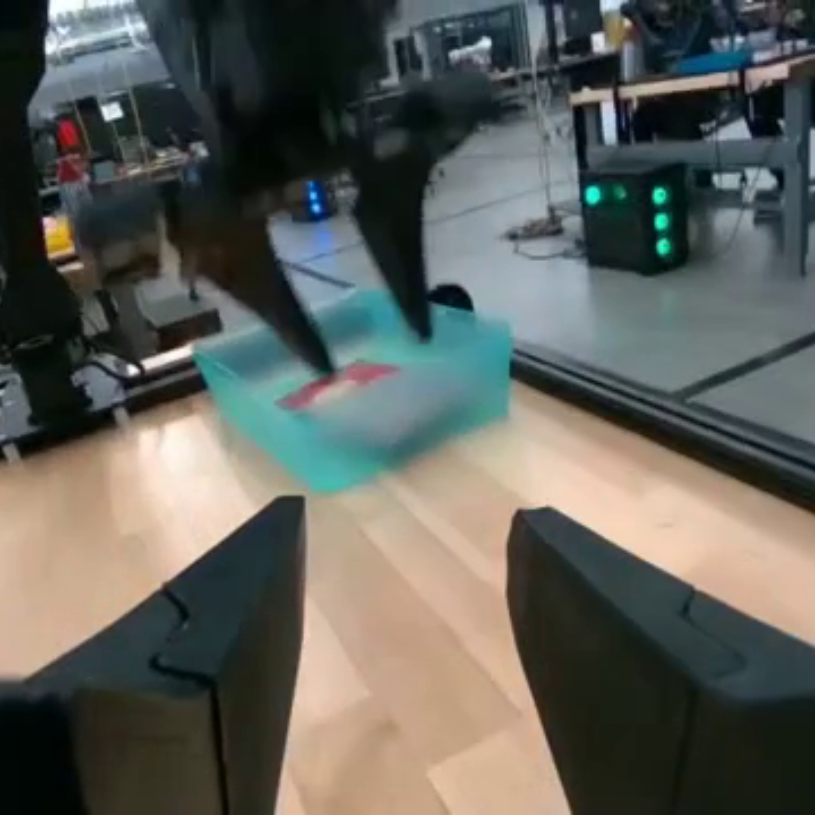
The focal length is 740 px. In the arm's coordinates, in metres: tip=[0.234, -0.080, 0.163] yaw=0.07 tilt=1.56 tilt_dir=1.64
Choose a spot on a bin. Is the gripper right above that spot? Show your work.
Bin: at (358, 397)
Where the gripper would land: below the picture
Offset right in the picture ≈ -0.027 m
Offset up in the picture ≈ 0.361 m
Picture right, in the arm's axes = (cos(yaw), sin(yaw)) = (cos(0.07), sin(0.07)) = (0.998, 0.070)
Picture up, in the arm's axes = (-sin(yaw), cos(yaw)) = (-0.070, 0.998)
Move = offset right × picture right + offset up × picture up = -0.027 × (0.998, 0.070) + 0.361 × (-0.070, 0.998) = (-0.052, 0.358) m
Target = tip + move = (0.234, -0.080) + (-0.052, 0.358) = (0.182, 0.278) m
Length of the move = √((-0.052)² + 0.358²) = 0.362 m
Lined up (within 0.02 m)? 0.362 ≥ 0.02, so no
